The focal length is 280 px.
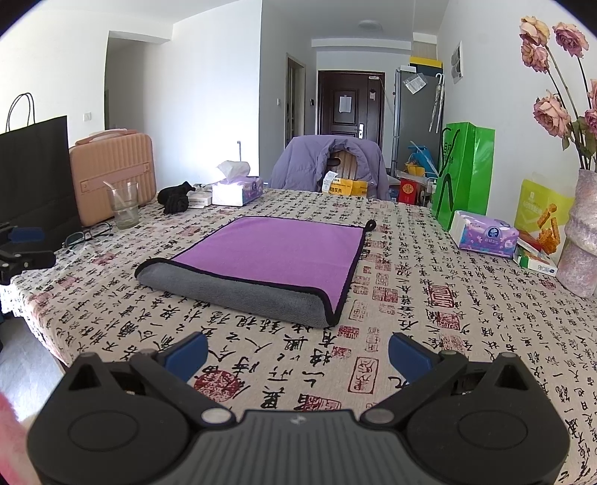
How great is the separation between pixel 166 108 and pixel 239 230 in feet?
11.753

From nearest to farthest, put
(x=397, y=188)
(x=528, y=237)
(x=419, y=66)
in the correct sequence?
(x=528, y=237)
(x=397, y=188)
(x=419, y=66)

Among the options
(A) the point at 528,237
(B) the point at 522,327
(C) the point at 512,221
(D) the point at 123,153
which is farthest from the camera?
(C) the point at 512,221

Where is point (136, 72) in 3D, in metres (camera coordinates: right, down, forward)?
(-2.428, -2.920, 2.785)

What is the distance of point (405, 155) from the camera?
2.911 meters

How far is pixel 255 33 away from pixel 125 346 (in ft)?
11.050

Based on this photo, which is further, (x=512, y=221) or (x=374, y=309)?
(x=512, y=221)

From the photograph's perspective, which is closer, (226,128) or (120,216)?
(120,216)

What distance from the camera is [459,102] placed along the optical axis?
1.746 meters

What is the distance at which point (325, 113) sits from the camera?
4527 mm

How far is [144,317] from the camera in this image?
0.307 metres

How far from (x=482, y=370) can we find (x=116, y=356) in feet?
1.044

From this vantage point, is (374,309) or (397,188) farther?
(397,188)

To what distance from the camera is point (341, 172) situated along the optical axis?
4.089 ft

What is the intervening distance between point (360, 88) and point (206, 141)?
2991mm

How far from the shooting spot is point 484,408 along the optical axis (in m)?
0.050

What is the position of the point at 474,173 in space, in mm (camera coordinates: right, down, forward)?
(408, -224, 525)

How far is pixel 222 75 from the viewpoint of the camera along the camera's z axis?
2.567 metres

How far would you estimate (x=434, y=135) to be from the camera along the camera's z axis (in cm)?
266.7

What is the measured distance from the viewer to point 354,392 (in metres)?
0.225

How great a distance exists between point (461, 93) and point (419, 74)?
1.041 metres

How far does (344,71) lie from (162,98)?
10.303 feet

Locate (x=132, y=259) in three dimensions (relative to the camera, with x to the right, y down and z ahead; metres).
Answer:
(-0.310, -0.018, 0.449)
